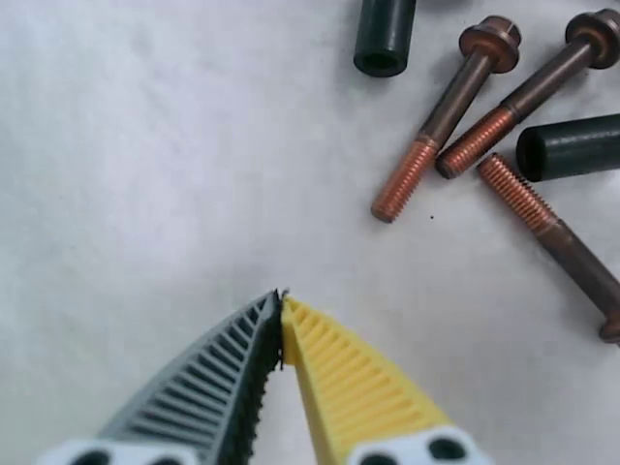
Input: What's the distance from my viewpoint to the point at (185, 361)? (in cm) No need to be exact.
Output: 10 cm
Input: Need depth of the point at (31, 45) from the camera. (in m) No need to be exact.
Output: 0.18 m
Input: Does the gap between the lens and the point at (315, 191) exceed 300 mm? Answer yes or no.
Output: no
